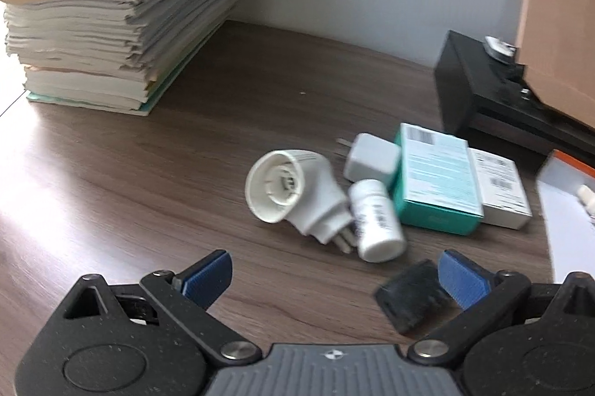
For the black plug adapter to come early in a sideways sweep across the picture, which side should the sweep start on, right or left?

Right

If fog creeps into the image from the top edge, which of the small white bottle @ (376, 224) or the black plug adapter is swallowed first?

The small white bottle

If a level laser beam moves downward across the image from its top, which of the black plug adapter or the small white bottle @ (376, 224) does it cross first?

The small white bottle

Cutting the print down the middle and keeping only the left piece, would you still have most of the black plug adapter?

No

